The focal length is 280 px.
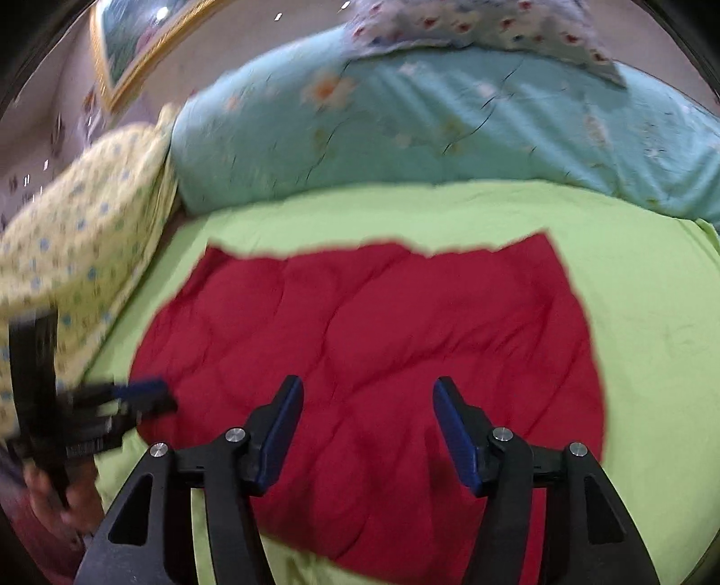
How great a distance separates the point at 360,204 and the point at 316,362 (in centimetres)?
38.6

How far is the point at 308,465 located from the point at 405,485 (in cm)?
5.9

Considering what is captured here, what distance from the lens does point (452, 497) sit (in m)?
0.119

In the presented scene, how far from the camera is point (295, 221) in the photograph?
52.6cm

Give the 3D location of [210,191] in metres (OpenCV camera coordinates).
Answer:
(-0.431, -0.327, 0.640)

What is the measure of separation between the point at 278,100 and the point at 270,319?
1.573 feet

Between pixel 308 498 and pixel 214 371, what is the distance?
0.463 ft

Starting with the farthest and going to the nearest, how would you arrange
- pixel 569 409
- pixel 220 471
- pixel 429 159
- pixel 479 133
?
pixel 429 159 → pixel 479 133 → pixel 569 409 → pixel 220 471

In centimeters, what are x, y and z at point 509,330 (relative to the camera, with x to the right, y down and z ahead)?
(10.3, 1.6, 17.9)

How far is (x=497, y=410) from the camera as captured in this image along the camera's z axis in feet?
0.488

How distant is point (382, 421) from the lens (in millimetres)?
161

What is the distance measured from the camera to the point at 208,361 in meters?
0.230

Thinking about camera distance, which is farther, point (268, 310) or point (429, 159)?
point (429, 159)

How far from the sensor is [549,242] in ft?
0.723

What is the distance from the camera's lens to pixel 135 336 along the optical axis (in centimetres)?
43.6

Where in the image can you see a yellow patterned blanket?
(67, 224)

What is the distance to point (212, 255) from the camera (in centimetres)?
34.7
